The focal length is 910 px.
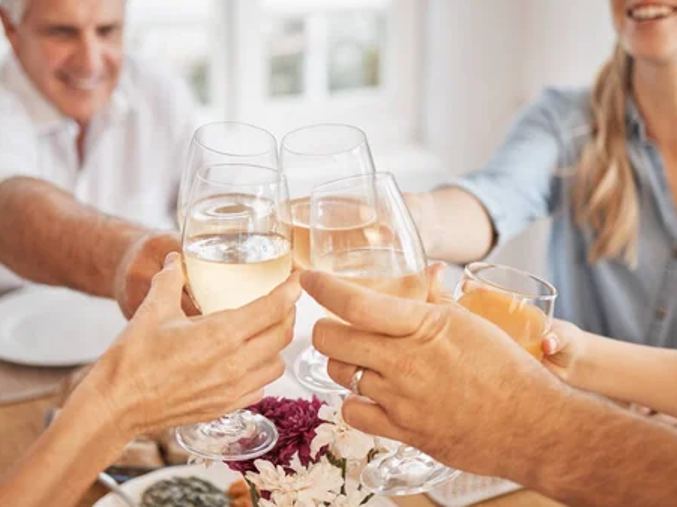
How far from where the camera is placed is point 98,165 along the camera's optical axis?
244 cm

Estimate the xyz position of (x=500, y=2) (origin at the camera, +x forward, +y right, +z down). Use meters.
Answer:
(3.32, 0.59, -0.92)

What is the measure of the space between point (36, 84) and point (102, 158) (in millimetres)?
291

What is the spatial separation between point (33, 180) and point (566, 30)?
214cm

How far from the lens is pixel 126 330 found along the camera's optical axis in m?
0.90

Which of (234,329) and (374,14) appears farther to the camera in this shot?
(374,14)

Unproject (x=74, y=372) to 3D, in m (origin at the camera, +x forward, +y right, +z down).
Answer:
(1.48, -0.43, 0.19)

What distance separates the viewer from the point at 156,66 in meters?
2.59

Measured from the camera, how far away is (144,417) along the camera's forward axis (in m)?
0.90

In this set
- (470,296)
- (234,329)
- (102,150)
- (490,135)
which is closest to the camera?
(234,329)

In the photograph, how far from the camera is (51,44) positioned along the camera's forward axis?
2141mm

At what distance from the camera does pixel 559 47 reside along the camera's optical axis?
3.30 meters

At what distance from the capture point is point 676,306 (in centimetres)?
198

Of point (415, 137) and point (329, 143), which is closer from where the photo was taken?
point (329, 143)

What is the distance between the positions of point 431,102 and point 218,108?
848mm

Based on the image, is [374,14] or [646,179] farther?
[374,14]

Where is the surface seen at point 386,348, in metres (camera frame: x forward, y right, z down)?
(0.88, 0.05, 0.09)

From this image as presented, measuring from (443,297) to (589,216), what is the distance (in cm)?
105

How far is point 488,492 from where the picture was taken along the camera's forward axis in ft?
3.97

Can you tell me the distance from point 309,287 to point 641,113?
1405 millimetres

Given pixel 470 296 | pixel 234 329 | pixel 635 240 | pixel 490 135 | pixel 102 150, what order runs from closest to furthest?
1. pixel 234 329
2. pixel 470 296
3. pixel 635 240
4. pixel 102 150
5. pixel 490 135

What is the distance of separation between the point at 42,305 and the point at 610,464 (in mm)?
1234

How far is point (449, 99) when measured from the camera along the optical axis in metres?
3.48
